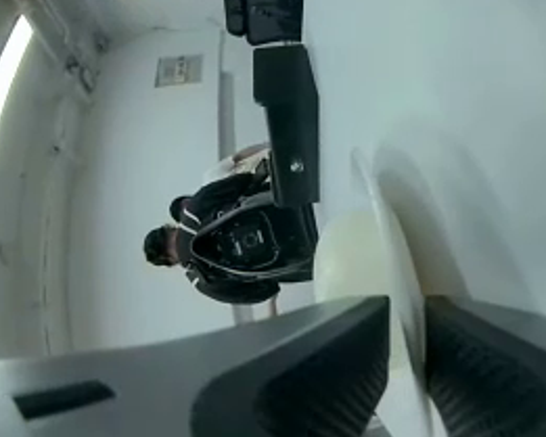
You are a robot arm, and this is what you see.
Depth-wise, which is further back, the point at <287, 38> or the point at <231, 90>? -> The point at <231, 90>.
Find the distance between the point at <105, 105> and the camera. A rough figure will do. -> Roughly 3.5 m.
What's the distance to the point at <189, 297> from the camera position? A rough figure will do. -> Roughly 3.0 m.
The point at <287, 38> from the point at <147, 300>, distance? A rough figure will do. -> Roughly 2.5 m.
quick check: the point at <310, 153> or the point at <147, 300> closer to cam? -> The point at <310, 153>.
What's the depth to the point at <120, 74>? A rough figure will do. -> Roughly 3.6 m.
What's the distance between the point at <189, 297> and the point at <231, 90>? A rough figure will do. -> Roughly 2.1 m.
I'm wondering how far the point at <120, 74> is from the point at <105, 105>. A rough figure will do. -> Roughly 0.4 m.
